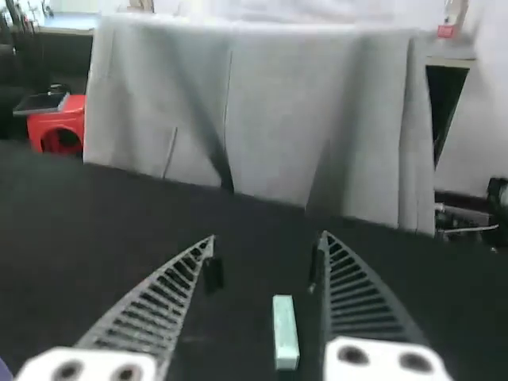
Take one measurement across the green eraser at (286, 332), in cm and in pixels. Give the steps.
Real size ~ 1.9 cm
Opposite edges: (273, 333), (296, 332)
Size in the image = sqrt((296 - 273)**2 + (333 - 332)**2) = 23 px
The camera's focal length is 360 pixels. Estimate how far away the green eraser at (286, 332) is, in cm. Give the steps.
Distance = focal length * real size / size in the image = 360 * 1.9 / 23 = 29.7 cm
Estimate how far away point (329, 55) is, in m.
0.436
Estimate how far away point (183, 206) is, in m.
0.451
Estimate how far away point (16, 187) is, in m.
0.490
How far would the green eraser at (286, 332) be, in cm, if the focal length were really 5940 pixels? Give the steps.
Distance = focal length * real size / size in the image = 5940 * 1.9 / 23 = 490.7 cm
